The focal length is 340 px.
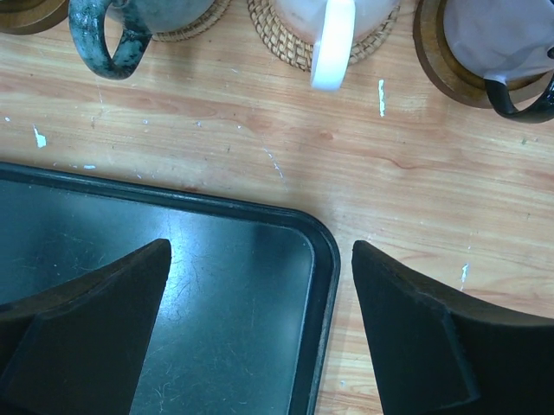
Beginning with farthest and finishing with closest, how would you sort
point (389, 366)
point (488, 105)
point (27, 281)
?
point (27, 281) > point (488, 105) > point (389, 366)

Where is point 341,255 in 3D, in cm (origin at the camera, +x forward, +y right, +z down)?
(25.0, 5.0, 3.7)

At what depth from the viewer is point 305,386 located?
24.2cm

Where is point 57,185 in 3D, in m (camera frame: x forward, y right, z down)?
(0.243, -0.158, -0.014)

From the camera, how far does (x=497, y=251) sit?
247mm

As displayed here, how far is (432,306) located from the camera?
78 mm

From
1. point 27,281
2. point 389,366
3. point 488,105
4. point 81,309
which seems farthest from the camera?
point 27,281

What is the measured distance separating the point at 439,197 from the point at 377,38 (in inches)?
4.80

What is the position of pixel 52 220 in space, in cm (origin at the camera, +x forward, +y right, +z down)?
(25.1, -16.7, 1.1)

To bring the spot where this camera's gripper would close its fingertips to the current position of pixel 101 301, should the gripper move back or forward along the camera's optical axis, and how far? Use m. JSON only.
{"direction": "back", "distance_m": 0.058}

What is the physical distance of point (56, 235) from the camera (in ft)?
0.83

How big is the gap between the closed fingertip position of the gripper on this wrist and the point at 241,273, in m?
0.11

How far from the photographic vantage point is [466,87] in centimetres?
22.8

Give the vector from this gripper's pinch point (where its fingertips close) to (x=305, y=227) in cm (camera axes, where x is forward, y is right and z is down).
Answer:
(8.7, 2.8, -0.4)

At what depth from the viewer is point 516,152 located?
0.24 metres

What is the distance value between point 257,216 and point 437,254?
13.6 centimetres

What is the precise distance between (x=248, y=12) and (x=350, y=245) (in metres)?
0.18

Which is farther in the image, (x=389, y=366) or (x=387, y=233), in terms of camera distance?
(x=387, y=233)

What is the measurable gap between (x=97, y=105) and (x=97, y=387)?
0.706 feet

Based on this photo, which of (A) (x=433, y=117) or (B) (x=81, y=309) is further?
(A) (x=433, y=117)

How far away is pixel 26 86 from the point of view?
246mm

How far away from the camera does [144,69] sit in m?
0.24

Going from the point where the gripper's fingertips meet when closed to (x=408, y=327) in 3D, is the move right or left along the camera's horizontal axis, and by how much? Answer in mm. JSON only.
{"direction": "right", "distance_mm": 42}

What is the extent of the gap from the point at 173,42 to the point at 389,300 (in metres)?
0.23

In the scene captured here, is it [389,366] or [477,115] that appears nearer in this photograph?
[389,366]

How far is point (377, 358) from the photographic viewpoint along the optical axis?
4.50 inches

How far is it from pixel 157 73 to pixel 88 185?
0.10 meters
